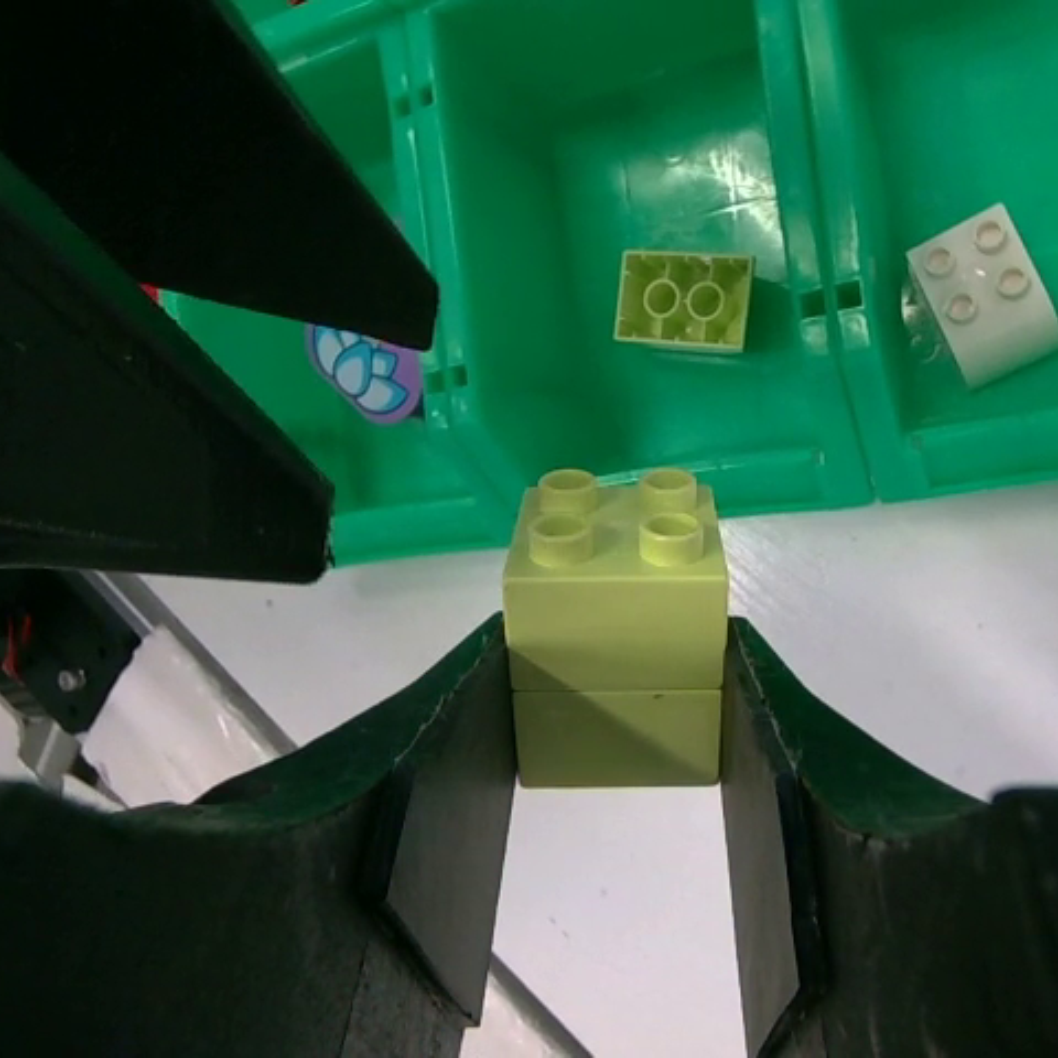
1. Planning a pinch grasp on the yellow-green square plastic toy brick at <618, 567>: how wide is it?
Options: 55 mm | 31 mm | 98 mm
31 mm
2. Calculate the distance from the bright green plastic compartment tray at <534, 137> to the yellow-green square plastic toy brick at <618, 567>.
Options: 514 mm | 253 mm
253 mm
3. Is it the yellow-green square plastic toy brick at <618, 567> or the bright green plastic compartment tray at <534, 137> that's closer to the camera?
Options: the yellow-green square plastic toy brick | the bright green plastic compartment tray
the yellow-green square plastic toy brick
